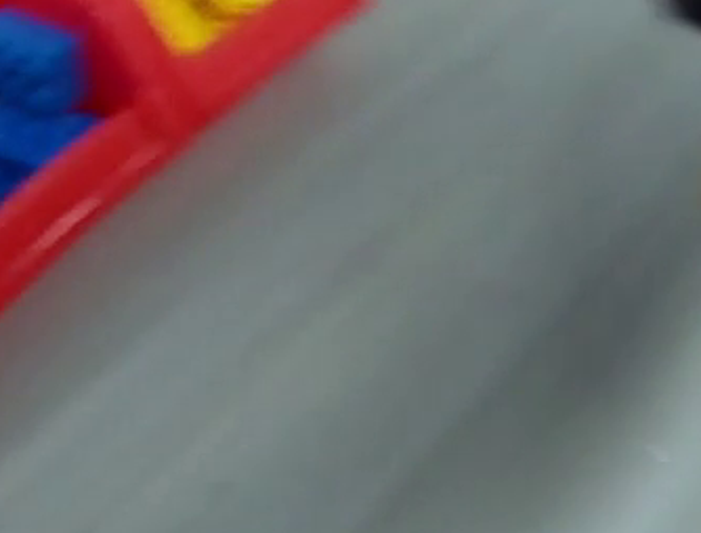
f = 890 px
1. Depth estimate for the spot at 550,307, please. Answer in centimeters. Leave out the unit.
34.7
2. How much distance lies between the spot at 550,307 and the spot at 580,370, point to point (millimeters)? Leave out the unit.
30
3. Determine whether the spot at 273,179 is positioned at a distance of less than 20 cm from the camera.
no
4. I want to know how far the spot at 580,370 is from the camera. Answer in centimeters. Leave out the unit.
33.1
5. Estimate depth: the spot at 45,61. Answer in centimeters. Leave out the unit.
33.0
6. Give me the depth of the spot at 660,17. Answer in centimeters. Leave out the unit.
47.0
